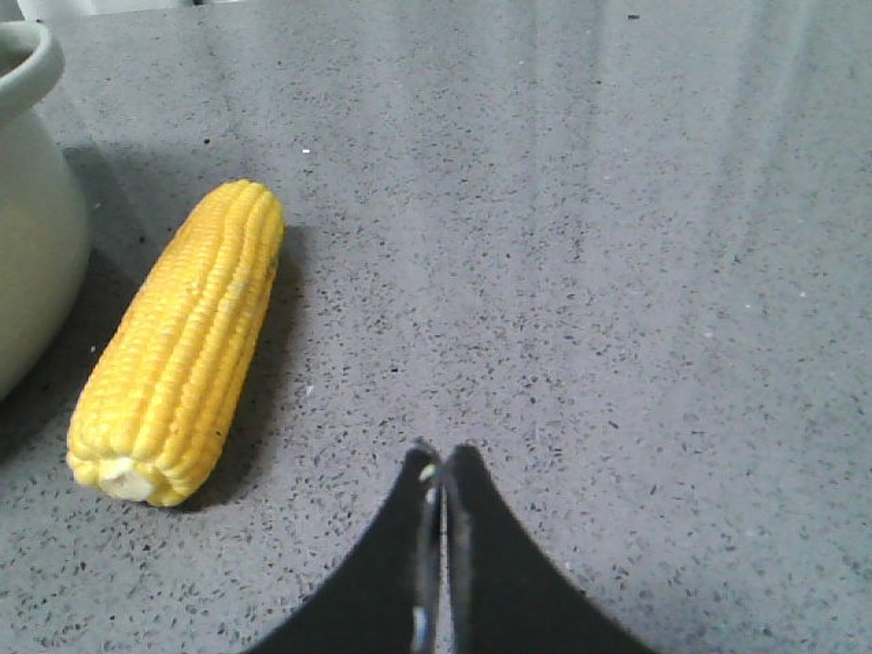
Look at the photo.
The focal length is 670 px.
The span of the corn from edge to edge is 4.8 cm.
